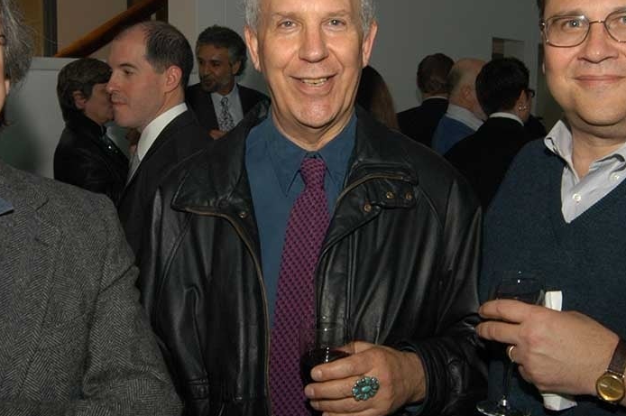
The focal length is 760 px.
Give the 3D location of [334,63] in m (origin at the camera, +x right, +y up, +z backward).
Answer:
(0.05, 0.35, -1.83)

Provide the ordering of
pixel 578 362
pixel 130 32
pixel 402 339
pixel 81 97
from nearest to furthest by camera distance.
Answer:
1. pixel 578 362
2. pixel 402 339
3. pixel 130 32
4. pixel 81 97

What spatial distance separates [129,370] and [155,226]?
423mm

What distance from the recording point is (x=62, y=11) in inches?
340

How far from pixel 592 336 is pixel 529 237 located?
338 millimetres

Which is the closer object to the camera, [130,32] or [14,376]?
[14,376]

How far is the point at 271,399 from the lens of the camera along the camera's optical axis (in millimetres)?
1789

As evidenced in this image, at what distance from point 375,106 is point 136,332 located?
306cm

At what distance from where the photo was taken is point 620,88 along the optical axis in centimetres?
160

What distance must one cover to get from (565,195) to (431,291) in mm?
393

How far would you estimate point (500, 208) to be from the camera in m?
1.93

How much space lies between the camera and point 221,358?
5.95ft

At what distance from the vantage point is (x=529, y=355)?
1558mm

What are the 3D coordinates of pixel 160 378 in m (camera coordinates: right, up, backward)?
(-0.32, -0.36, -1.62)

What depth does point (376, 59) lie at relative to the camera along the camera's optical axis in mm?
7572

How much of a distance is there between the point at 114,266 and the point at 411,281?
2.29 feet

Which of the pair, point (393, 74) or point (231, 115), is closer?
point (231, 115)

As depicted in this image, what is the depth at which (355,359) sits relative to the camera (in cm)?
158

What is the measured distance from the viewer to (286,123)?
6.34ft

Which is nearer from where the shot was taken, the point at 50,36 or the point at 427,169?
the point at 427,169

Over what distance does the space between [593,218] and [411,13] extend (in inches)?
270

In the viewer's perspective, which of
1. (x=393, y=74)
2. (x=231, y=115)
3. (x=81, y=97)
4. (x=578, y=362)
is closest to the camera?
(x=578, y=362)

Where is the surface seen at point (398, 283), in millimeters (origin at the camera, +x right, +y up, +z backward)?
(205, -181, -1823)
